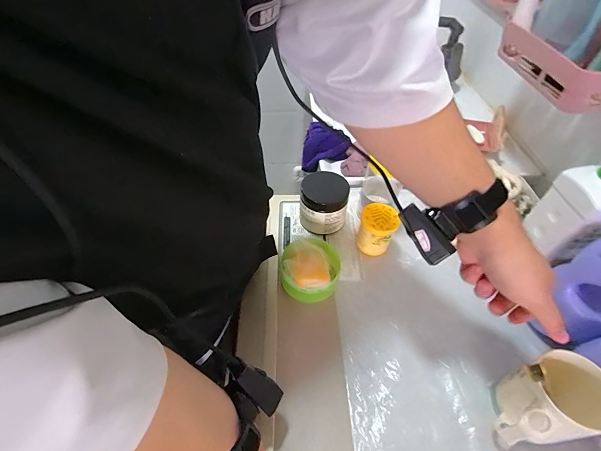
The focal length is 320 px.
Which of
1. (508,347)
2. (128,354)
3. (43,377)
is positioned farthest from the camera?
(508,347)

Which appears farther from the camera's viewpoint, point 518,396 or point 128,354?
point 518,396

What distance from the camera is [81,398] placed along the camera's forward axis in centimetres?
16.9

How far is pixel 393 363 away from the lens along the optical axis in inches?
18.61

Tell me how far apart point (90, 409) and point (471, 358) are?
0.480m

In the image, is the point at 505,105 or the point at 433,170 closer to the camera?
the point at 433,170

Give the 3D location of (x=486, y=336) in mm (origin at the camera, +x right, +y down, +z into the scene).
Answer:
(279, 166, 499)

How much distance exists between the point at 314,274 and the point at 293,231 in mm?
155

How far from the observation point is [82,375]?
0.169 m

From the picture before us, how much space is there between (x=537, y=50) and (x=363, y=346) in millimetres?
588

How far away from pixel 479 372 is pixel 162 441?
0.426 meters

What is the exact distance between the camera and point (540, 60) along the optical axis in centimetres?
57.0

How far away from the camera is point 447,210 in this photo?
0.345 metres

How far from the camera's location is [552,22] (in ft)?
1.995

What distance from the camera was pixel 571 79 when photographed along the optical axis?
0.506 metres

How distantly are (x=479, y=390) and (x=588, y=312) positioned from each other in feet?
0.562

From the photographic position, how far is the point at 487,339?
49.5 cm

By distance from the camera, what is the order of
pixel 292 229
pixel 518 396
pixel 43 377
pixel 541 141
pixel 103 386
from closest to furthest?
pixel 43 377
pixel 103 386
pixel 518 396
pixel 292 229
pixel 541 141

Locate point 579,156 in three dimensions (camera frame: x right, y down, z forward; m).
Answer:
(0.529, -0.133, 0.634)

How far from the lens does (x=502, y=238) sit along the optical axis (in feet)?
1.099

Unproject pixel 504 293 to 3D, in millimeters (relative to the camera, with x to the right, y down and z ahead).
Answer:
(216, 72, 353)

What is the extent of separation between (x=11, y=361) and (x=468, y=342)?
1.747 ft
